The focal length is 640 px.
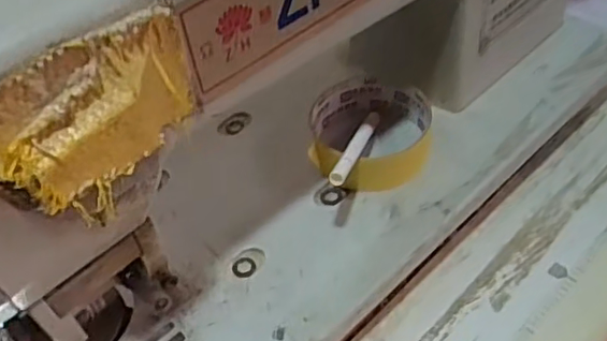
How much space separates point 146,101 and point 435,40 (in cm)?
23.8

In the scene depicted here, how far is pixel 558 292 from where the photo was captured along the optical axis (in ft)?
1.345

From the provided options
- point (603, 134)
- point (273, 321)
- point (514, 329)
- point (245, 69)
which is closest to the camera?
point (245, 69)

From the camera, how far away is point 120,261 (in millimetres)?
318

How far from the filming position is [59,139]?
231 mm

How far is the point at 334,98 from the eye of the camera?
451 mm

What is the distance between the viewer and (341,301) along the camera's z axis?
363 mm

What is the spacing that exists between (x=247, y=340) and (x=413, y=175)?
155 millimetres

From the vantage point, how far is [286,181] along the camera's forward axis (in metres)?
0.433

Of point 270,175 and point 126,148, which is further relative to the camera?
point 270,175

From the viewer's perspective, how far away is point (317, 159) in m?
0.410

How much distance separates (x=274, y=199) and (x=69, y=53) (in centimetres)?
21.6

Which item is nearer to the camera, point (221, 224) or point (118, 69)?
point (118, 69)

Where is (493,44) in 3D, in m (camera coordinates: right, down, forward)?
(0.132, -0.088, 0.446)

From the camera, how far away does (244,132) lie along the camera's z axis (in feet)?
1.541

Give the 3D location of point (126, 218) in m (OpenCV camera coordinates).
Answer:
(-0.080, 0.022, 0.289)

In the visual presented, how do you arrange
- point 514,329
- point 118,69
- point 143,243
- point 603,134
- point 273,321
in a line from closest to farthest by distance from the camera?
point 118,69
point 143,243
point 273,321
point 514,329
point 603,134

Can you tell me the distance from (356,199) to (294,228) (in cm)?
4.4

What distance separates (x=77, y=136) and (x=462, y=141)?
0.280 metres

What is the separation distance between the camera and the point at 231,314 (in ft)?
1.191

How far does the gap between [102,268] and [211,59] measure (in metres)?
0.117

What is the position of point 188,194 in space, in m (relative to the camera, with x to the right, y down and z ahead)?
(-0.077, 0.016, 0.432)
